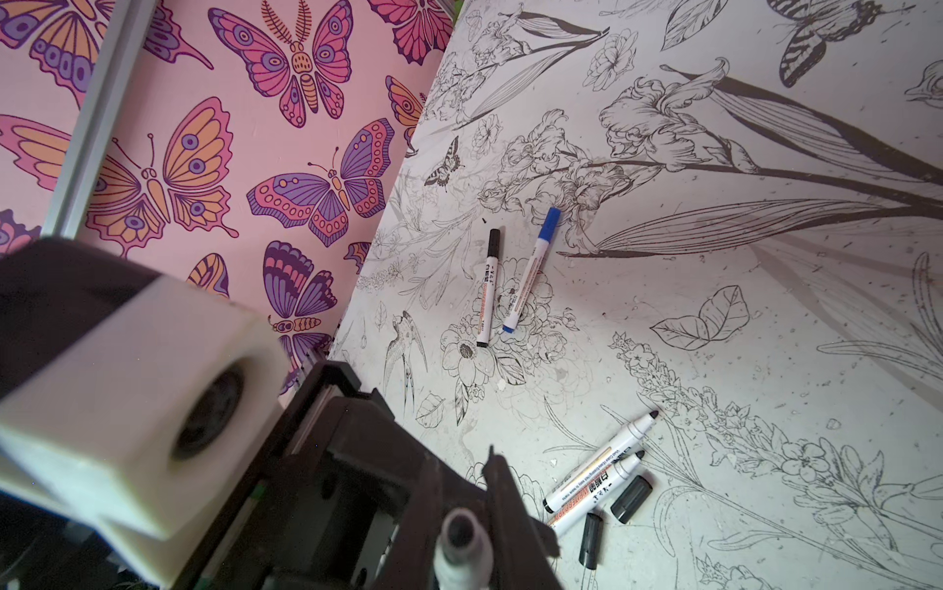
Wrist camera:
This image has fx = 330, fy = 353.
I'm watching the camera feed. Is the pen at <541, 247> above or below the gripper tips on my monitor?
above
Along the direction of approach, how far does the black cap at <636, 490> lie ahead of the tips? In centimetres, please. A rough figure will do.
10
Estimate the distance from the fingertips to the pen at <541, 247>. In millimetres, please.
294
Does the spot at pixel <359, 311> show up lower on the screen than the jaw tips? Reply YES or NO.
NO
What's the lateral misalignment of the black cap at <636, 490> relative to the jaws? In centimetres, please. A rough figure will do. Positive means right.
13
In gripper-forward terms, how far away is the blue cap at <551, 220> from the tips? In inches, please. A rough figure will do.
11
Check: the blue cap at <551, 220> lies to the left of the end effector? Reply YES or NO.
NO
